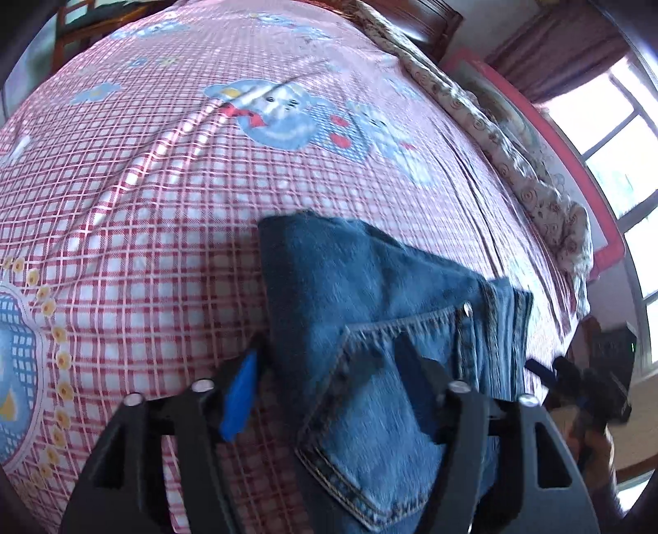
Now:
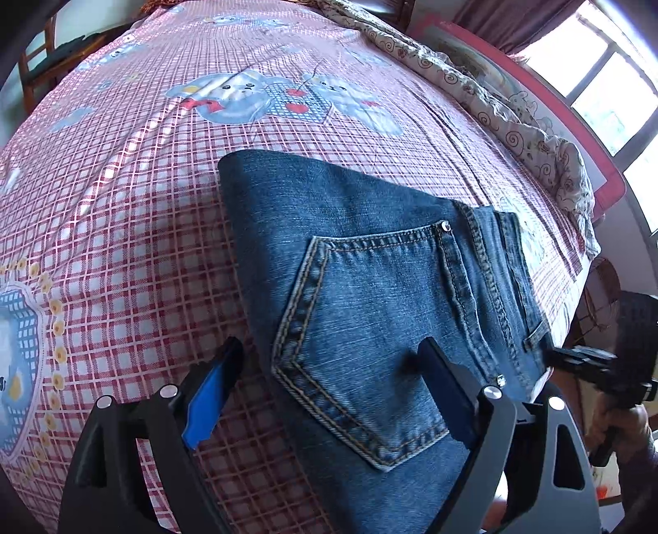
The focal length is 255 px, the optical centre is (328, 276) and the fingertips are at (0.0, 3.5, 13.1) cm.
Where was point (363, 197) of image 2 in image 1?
[400, 281]
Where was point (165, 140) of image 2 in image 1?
[200, 151]
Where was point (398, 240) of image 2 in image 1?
[422, 327]
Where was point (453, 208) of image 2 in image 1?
[478, 289]
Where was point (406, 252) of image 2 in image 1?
[428, 338]
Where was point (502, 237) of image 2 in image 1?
[514, 318]
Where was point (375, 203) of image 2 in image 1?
[409, 287]
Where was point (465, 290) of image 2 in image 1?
[471, 373]
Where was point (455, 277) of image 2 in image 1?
[465, 361]
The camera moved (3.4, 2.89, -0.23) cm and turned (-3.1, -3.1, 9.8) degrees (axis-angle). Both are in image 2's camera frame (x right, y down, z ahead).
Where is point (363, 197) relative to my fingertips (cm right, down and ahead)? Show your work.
In image 1: (400, 281)
Lens distortion: small
With the camera's turn undone = (400, 281) rotated by (3.1, 3.1, -9.8) degrees = (414, 253)
Parallax in y = 253 − 197 = 56 px
Pixels from centre = 253 − 276 = -23 px
Depth = (focal length × move down − pixels from centre × move ahead) / parallax = (255 × 2.89 − (-23) × (-0.23)) / 56 = (736.95 − 5.29) / 56 = 731.66 / 56 = 13.1 cm
Right of the camera ≈ 1.9 cm
Down from the camera ≈ -4.2 cm
Offset = (right, down, depth) − fingertips = (1.9, -4.2, 13.1) − (0.0, 3.5, 13.1) = (1.9, -7.7, 0.0) cm
If I closed now, would that point be between the fingertips? no
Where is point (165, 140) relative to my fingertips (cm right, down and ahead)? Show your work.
In image 1: (200, 151)
Lens distortion: too large to triangulate
Depth ≈ 15.3 cm
Right of the camera ≈ -13.2 cm
Down from the camera ≈ -11.1 cm
Offset = (right, down, depth) − fingertips = (-13.2, -11.1, 15.3) − (0.0, 3.5, 13.1) = (-13.2, -14.6, 2.2) cm
If I closed now, would that point be between the fingertips? no
